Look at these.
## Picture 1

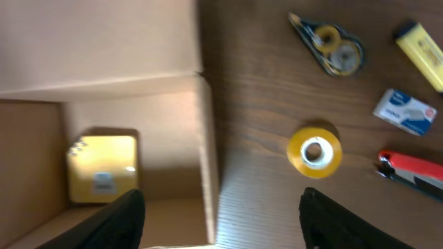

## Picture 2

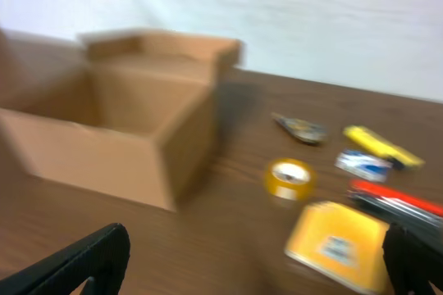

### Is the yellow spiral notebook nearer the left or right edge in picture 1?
left

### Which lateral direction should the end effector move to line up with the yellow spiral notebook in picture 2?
right

